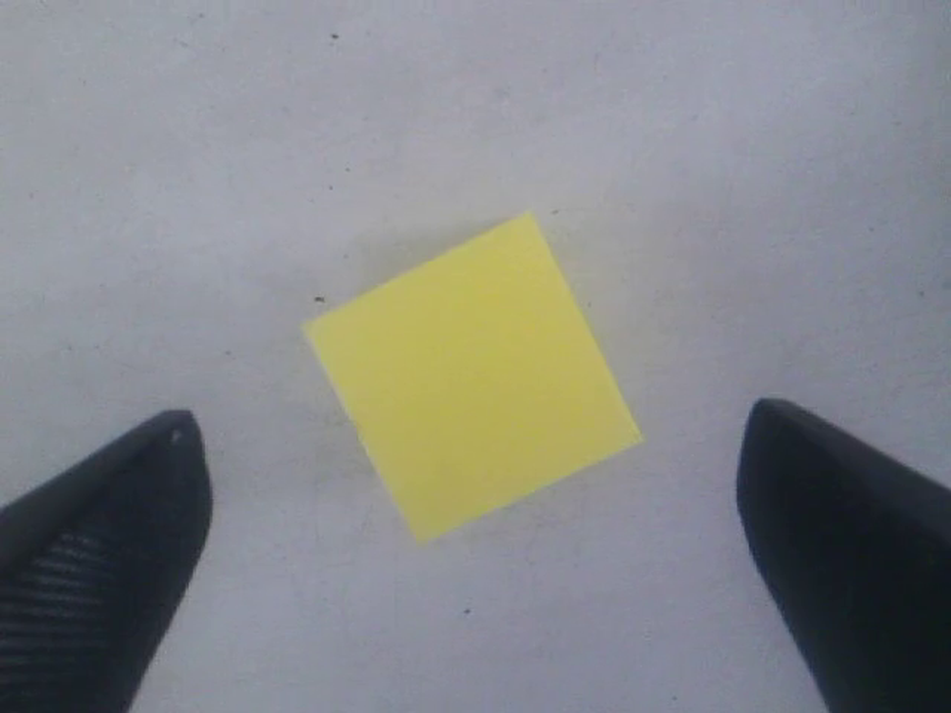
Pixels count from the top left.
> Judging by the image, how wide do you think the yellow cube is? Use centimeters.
6.0
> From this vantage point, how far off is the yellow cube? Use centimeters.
16.7
